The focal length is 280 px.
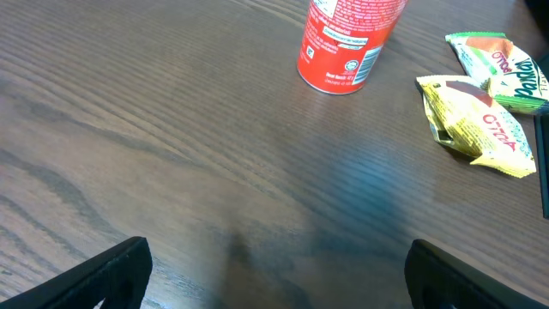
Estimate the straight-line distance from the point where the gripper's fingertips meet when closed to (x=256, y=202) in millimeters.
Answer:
96

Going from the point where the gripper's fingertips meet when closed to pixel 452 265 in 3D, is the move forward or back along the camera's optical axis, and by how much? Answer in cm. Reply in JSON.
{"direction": "back", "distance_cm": 2.2}

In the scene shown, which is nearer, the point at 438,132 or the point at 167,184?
the point at 167,184

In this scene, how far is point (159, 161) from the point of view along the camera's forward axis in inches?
7.78

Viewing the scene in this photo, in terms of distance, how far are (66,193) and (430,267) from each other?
0.21 m

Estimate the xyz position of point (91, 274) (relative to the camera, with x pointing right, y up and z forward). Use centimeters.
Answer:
(-4.5, -2.9, 6.7)

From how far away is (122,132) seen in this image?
0.675ft

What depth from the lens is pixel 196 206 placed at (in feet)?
0.61

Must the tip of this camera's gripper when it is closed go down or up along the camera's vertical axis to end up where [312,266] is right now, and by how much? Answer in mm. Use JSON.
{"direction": "down", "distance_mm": 36}

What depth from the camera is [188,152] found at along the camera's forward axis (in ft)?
0.67

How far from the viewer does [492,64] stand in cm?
25.4

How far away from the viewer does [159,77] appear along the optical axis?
9.24 inches

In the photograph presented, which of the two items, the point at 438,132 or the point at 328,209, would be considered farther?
the point at 438,132

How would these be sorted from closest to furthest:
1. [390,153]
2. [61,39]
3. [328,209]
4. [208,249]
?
[208,249] → [328,209] → [390,153] → [61,39]

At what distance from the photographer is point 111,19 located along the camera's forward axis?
26.4cm

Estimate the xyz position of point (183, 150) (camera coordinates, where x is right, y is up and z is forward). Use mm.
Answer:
(-68, 3, 204)

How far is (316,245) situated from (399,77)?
0.18 meters

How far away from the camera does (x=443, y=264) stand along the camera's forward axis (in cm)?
7.5

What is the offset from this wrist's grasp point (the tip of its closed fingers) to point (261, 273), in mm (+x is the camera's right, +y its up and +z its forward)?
(-8, -38, 73)

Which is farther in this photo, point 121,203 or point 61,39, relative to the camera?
point 61,39

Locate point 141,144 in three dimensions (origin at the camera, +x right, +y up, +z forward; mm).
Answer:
(-99, 7, 203)

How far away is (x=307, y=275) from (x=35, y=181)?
18.7cm

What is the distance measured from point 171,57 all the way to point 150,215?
0.14m

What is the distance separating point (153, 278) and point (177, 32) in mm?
217

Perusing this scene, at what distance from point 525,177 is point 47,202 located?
13.78 inches

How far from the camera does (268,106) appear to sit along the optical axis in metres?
0.23

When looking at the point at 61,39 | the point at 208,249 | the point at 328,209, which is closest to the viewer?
the point at 208,249
